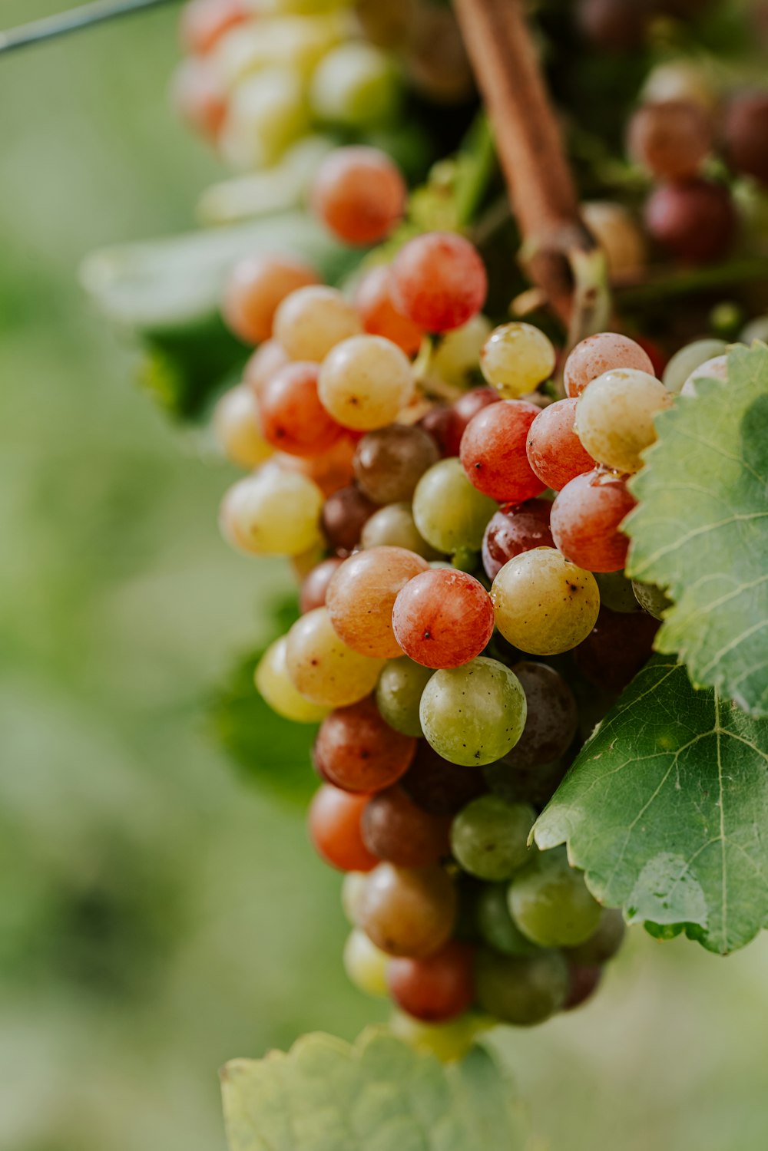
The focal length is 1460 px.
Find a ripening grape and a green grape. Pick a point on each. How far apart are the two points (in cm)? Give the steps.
Ripening grape: pixel (371, 598), depth ≈ 20.4 cm
Green grape: pixel (473, 711), depth ≈ 19.7 cm
Offset in the image plane ≈ 2.1 cm
Depth offset = 20.4 - 19.7 = 0.7 cm
Straight-line distance = √(offset in the image plane² + depth offset²) = √(2.1² + 0.7²) = 2.2 cm
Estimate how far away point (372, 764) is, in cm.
21.9
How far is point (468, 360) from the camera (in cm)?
25.0
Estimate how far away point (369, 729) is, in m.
0.22
